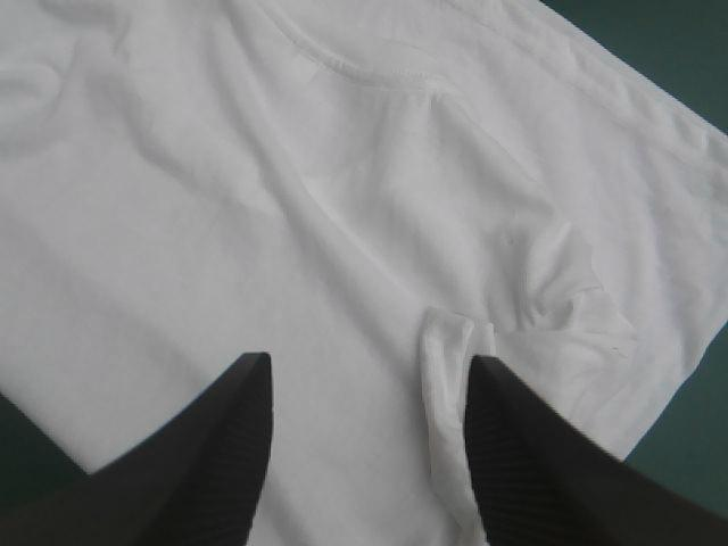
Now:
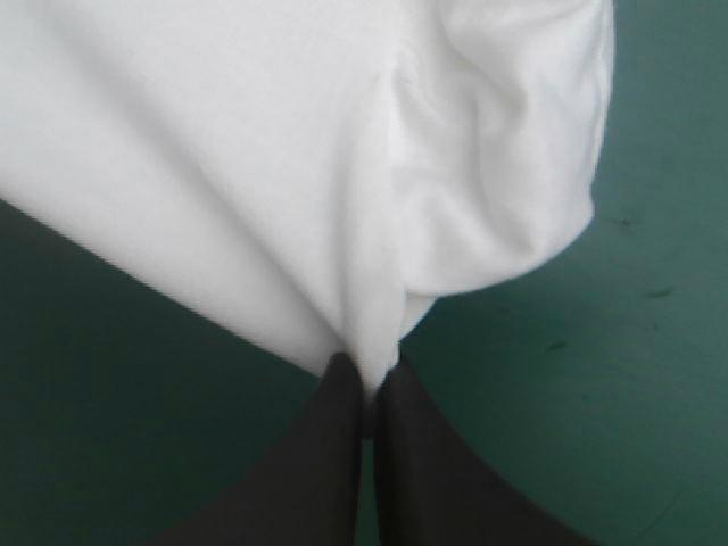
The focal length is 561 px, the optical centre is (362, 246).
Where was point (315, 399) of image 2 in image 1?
on the gripper
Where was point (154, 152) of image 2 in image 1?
out of view
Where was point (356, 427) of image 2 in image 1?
on the gripper
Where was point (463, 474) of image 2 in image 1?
on the gripper
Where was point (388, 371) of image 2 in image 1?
on the gripper
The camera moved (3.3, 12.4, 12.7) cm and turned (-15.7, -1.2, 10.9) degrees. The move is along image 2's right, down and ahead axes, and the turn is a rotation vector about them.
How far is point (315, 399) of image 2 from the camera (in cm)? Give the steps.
In image 1: it moves with the camera, so can't triangulate
Depth by eye ≈ 9.6 cm
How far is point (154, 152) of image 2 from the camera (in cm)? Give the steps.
In image 1: out of view, so can't triangulate
Depth by eye ≈ 15.7 cm
